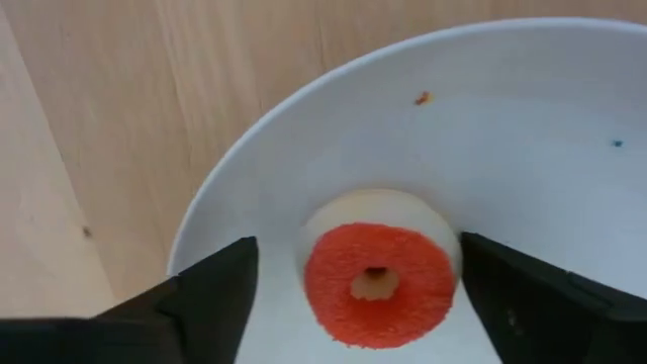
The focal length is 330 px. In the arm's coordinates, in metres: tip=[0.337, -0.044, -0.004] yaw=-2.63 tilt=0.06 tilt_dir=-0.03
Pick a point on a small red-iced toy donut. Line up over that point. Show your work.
Small red-iced toy donut: at (379, 283)
Where the gripper would land: (356, 242)
Error right in the picture ~ 0.006 m
Error up in the picture ~ -0.005 m
Picture right, in the arm's axes = (cos(yaw), sin(yaw)) = (cos(-2.63), sin(-2.63)) = (-0.872, -0.490)
Picture up, in the arm's axes = (-sin(yaw), cos(yaw)) = (0.490, -0.872)
Move = error right * picture right + error up * picture up = 0.006 * (-0.872, -0.490) + (-0.005) * (0.490, -0.872) = (-0.008, 0.001) m
Goal = tip + move = (0.337, -0.044) + (-0.008, 0.001) = (0.329, -0.043) m
Length of the move = sqrt((-0.008)**2 + 0.001**2) = 0.008 m
Lined up already (within 0.02 m)? 0.008 < 0.02, so yes
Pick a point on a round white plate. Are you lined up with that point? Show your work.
Round white plate: at (526, 121)
Where the gripper would land: (356, 242)
Error right in the picture ~ 0.047 m
Error up in the picture ~ 0.041 m
Picture right, in the arm's axes = (cos(yaw), sin(yaw)) = (cos(-2.63), sin(-2.63)) = (-0.872, -0.490)
Picture up, in the arm's axes = (-sin(yaw), cos(yaw)) = (0.490, -0.872)
Move = error right * picture right + error up * picture up = 0.047 * (-0.872, -0.490) + 0.041 * (0.490, -0.872) = (-0.021, -0.059) m
Goal = tip + move = (0.337, -0.044) + (-0.021, -0.059) = (0.316, -0.103) m
Length of the move = sqrt((-0.021)**2 + (-0.059)**2) = 0.063 m
Lined up (within 0.02 m)? 0.063 >= 0.02, so no
